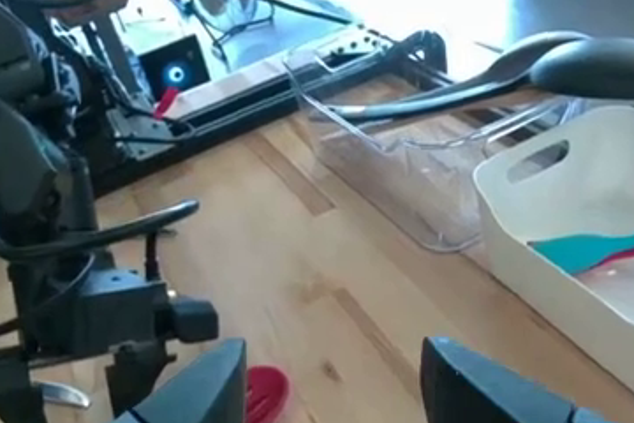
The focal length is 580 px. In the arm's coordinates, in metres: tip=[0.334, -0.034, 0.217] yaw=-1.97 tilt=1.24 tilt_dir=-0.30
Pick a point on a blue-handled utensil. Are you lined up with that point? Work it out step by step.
Blue-handled utensil: pixel (578, 252)
Going straight down, the gripper lands: below the picture
Error right in the picture ≈ 0.135 m
Error up in the picture ≈ 0.232 m
Picture right, in the arm's axes = (cos(yaw), sin(yaw)) = (cos(-1.97), sin(-1.97)) = (-0.389, -0.921)
Picture up, in the arm's axes = (-sin(yaw), cos(yaw)) = (0.921, -0.389)
Move = error right × picture right + error up × picture up = 0.135 × (-0.389, -0.921) + 0.232 × (0.921, -0.389) = (0.161, -0.215) m
New position = tip + move = (0.334, -0.034) + (0.161, -0.215) = (0.495, -0.249) m
Distance to move = √(0.161² + (-0.215)²) = 0.269 m
Lined up (within 0.02 m)? 0.269 ≥ 0.02, so no
